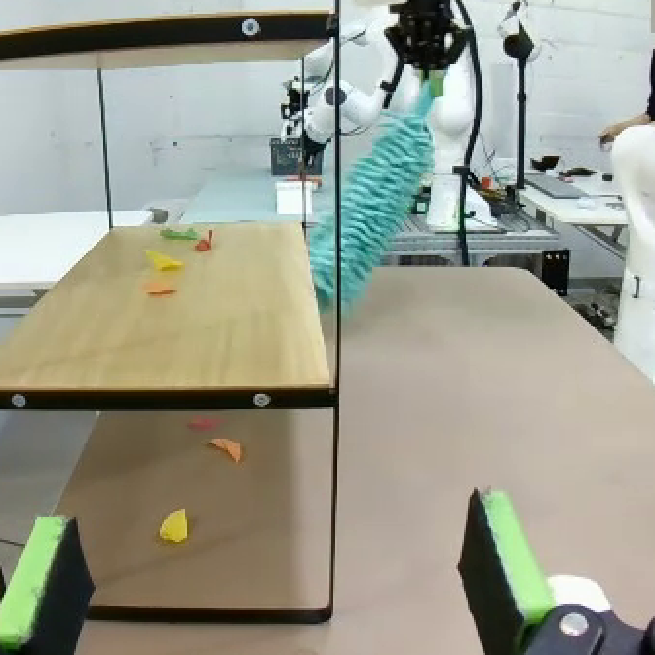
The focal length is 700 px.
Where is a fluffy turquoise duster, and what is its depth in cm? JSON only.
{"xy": [383, 186], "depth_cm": 80.6}
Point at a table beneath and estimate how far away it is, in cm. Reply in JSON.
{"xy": [630, 501], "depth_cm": 48.0}
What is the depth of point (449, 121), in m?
1.902
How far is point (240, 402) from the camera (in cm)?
35.1
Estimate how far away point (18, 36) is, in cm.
29.5
